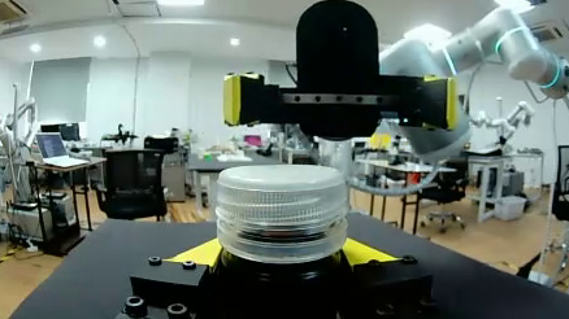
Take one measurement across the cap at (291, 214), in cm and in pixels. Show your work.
Actual size ~ 4.3 cm
Edges: (216, 214), (347, 214)
Size in pixels = 347 - 216 = 131 px
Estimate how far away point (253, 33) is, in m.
3.368
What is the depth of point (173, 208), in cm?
309.5
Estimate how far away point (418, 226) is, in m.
2.846
